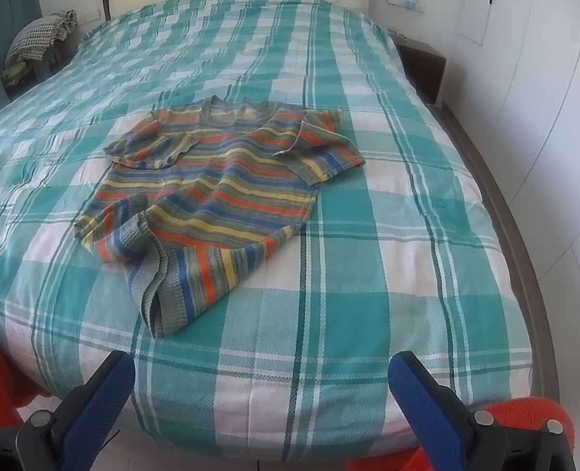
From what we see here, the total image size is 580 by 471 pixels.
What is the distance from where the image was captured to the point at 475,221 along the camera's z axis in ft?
1.313

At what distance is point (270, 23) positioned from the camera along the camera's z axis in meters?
1.161

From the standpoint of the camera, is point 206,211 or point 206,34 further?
point 206,34

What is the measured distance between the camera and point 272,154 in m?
0.469

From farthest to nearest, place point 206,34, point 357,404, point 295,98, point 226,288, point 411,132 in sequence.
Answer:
point 206,34 → point 295,98 → point 411,132 → point 226,288 → point 357,404

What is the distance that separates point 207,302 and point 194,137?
1.106ft

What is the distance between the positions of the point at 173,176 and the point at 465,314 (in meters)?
0.444

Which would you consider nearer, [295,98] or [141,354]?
[141,354]

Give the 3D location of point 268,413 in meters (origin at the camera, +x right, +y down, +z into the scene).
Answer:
(-0.017, 0.171, 0.251)

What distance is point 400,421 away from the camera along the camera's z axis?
0.791 ft

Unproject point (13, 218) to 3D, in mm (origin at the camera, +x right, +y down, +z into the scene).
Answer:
(-509, -50, 379)

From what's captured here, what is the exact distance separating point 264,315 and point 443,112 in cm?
205.4

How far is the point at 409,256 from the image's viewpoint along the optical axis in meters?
0.349

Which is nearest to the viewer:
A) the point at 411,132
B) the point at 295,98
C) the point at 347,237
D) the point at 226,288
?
the point at 226,288

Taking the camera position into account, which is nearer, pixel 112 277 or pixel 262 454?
pixel 262 454

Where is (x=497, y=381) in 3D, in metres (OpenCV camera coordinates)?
(0.240, 0.153, 0.247)

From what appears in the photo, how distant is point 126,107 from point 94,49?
4.396 feet

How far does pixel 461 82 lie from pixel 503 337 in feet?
6.060

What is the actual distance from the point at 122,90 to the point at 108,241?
685mm

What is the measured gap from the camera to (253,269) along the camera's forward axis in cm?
32.8

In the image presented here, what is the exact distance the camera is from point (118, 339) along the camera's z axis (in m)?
0.271

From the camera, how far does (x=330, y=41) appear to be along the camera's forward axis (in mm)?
1097

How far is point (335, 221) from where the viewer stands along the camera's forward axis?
38.3cm
